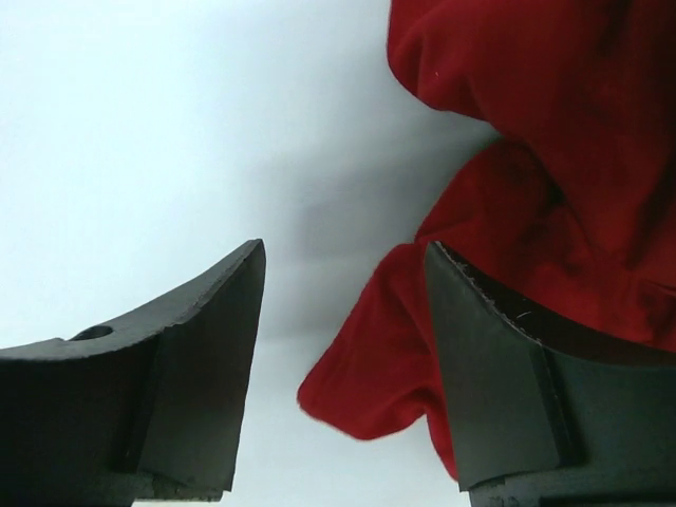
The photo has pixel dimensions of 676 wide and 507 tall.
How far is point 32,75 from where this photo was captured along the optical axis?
167 mm

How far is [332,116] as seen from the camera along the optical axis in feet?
0.56

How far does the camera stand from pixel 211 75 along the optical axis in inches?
6.59

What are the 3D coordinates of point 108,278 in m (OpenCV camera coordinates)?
(-0.105, 0.010, 0.184)

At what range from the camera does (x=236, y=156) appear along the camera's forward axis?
0.17 m

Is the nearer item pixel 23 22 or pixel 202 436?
pixel 202 436

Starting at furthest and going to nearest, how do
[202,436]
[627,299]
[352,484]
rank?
1. [352,484]
2. [627,299]
3. [202,436]

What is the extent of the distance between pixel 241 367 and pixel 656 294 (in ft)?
0.49

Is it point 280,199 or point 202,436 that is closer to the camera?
point 202,436

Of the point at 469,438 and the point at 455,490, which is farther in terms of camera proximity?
the point at 455,490

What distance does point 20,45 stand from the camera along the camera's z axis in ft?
0.54

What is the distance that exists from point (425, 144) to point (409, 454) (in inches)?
5.87

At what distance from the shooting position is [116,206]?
17.8 cm

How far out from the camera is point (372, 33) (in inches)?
6.48

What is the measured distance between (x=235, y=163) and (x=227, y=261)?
0.07 meters

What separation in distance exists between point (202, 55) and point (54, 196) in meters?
0.09

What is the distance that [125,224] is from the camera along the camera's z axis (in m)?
0.18

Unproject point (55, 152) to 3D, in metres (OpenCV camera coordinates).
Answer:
(-0.122, -0.044, 0.173)

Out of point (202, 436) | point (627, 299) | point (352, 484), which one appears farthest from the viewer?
point (352, 484)

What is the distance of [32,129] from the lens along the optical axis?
0.17m

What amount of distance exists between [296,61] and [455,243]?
0.10 metres

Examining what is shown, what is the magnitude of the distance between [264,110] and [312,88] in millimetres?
22

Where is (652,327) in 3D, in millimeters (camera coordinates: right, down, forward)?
(117, 27, 155)
